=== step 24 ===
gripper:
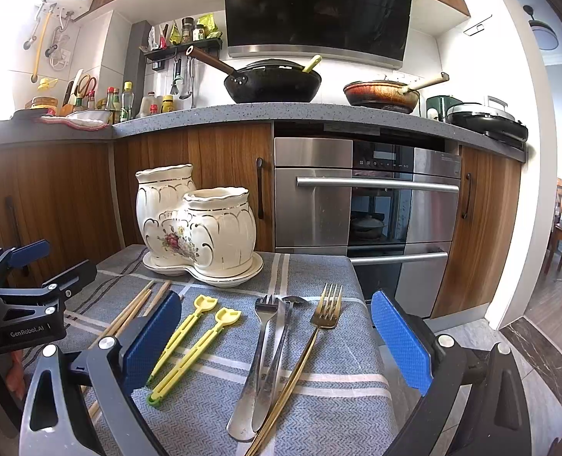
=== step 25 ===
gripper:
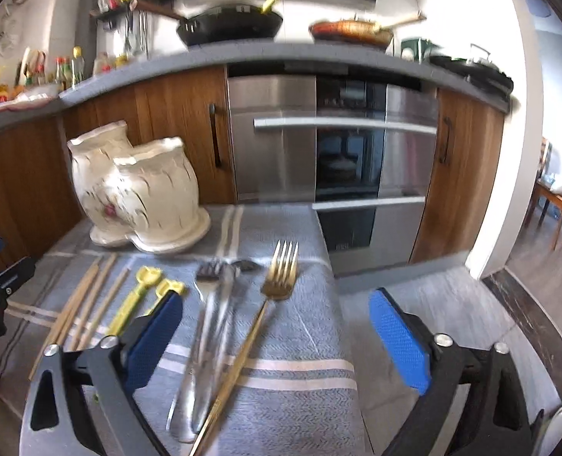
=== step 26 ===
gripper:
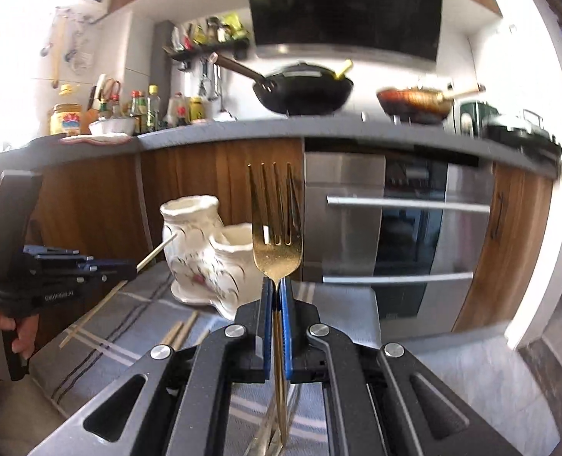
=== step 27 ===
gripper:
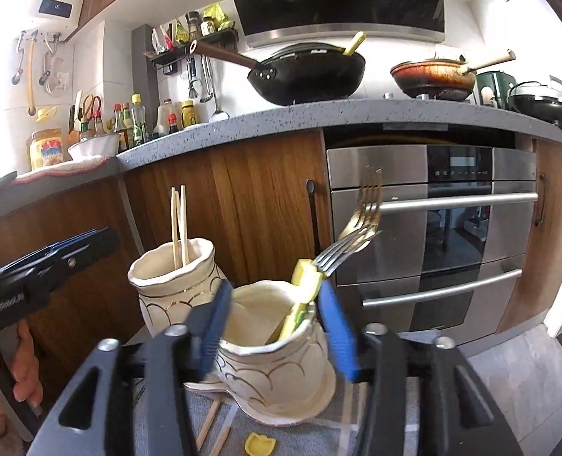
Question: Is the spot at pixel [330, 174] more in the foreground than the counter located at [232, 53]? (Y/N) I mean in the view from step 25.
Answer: N

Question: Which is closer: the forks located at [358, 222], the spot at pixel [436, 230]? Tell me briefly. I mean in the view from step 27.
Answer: The closer one is the forks located at [358, 222].

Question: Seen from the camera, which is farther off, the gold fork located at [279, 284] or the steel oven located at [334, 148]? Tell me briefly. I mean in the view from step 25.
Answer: The steel oven is the farther one.

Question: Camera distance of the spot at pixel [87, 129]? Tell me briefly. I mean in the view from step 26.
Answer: Roughly 68.7 cm.

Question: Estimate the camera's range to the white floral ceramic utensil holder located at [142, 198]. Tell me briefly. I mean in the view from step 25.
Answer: I'd say 19.5 cm.

